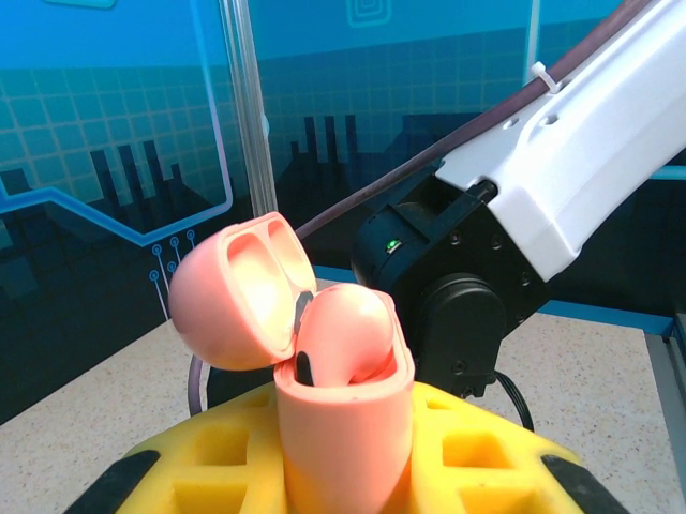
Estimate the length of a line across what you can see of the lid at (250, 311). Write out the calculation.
True span ≈ 2.0 cm
Endpoints: (213, 236), (276, 362)
Apparent span = √((276 - 213)² + (362 - 236)²) = 141 px
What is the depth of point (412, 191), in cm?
19.7
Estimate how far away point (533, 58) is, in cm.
57.7
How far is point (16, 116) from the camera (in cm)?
49.6
